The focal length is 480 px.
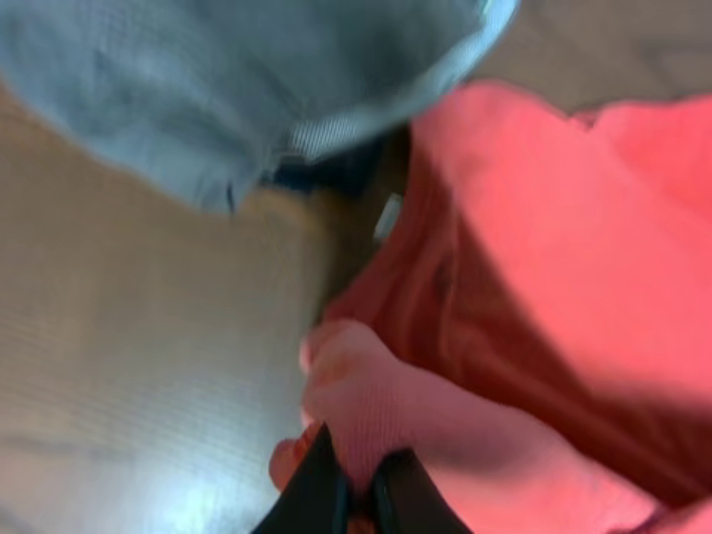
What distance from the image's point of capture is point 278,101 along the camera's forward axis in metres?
0.237

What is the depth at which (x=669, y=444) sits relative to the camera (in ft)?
1.181

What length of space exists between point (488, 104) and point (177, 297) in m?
0.281

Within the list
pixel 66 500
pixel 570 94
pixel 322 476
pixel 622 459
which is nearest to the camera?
pixel 322 476

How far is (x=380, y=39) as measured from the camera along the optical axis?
29.2 centimetres

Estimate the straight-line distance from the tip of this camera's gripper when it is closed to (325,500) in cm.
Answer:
3.5

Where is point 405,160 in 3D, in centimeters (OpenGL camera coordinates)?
(3.8, 8.2, -37.3)

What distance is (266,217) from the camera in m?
0.352

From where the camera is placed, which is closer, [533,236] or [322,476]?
[322,476]

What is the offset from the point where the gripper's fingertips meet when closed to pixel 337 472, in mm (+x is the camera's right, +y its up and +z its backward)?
(-3, 4, 27)

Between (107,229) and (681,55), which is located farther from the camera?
(681,55)

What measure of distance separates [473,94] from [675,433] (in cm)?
30.6

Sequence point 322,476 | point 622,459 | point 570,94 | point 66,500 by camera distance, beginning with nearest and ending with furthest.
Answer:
point 322,476, point 66,500, point 622,459, point 570,94

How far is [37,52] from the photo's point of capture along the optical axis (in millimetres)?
236

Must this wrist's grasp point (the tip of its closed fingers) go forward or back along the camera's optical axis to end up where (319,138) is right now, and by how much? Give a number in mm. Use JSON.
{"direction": "forward", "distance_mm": 150}

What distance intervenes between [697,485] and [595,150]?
271 mm

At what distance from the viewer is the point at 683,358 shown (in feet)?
1.214

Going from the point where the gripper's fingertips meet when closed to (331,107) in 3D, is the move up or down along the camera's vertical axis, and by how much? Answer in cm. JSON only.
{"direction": "up", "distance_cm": 11.7}

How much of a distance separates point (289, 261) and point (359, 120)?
0.131 m

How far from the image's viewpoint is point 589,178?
386mm

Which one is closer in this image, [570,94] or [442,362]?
[442,362]

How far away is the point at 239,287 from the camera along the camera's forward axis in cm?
34.2

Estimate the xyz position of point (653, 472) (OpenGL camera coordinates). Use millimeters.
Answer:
(222, -154, -354)

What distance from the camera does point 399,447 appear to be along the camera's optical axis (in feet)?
0.250

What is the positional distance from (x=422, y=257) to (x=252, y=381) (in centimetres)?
15.0

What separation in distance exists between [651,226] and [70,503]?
0.469 m

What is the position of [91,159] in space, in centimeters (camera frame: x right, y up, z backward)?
(-18.7, 7.6, -34.0)
